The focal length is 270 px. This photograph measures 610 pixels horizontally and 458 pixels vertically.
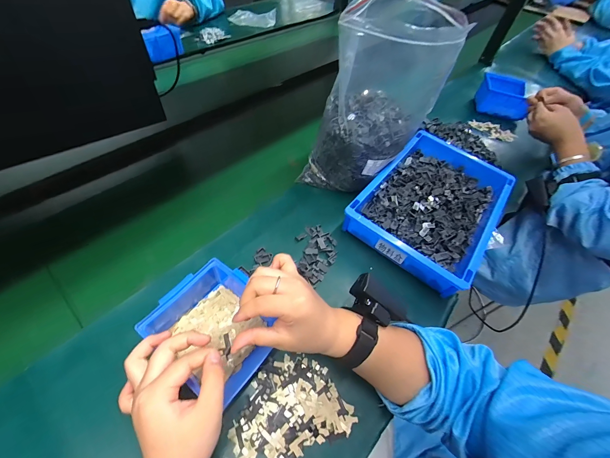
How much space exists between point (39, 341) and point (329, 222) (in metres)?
0.44

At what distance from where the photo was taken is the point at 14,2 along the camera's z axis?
1.467ft

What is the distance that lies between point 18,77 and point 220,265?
51.1cm

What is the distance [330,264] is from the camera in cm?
44.7

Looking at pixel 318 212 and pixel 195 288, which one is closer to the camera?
pixel 195 288

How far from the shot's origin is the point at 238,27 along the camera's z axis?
3.744 feet

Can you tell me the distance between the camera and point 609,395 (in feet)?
3.53

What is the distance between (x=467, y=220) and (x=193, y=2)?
1.23 meters

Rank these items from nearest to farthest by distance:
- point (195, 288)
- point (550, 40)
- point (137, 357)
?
1. point (137, 357)
2. point (195, 288)
3. point (550, 40)

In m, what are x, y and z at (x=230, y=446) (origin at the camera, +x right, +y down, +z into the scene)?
(-0.083, 0.244, 0.304)

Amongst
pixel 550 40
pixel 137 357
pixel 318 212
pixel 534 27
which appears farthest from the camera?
pixel 534 27

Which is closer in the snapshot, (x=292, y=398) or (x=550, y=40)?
(x=292, y=398)

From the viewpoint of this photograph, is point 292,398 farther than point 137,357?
Yes

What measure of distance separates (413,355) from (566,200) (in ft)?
1.47

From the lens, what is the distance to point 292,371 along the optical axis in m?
0.35

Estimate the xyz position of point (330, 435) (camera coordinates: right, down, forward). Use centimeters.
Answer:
(3.0, 24.3, 31.7)

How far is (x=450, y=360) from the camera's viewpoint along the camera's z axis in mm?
309

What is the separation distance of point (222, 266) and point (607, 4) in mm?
2360

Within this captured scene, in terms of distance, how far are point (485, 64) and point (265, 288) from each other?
3.994 feet

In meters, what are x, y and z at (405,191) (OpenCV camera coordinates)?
(0.191, -0.071, 0.514)

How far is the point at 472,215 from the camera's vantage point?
50.0cm

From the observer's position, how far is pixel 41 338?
0.35 m

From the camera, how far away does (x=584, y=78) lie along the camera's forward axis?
36.21 inches
